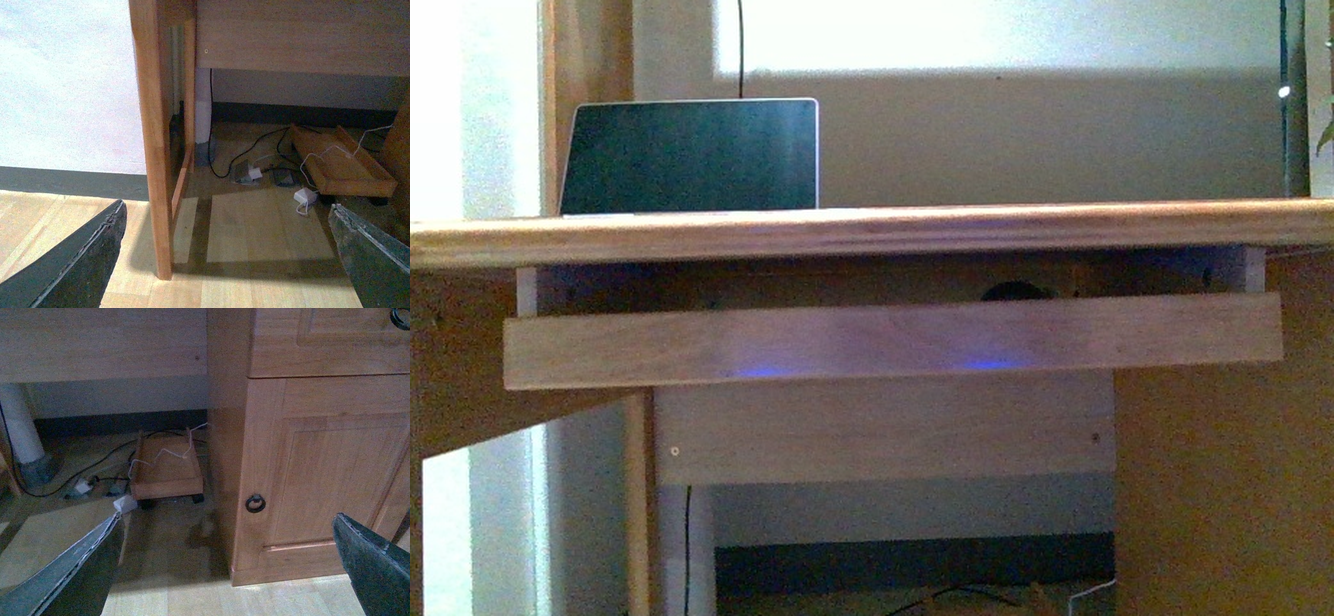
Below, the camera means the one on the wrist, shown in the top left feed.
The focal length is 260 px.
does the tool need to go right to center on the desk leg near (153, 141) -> No.
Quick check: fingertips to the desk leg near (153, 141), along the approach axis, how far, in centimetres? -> Around 30.7 centimetres to go.
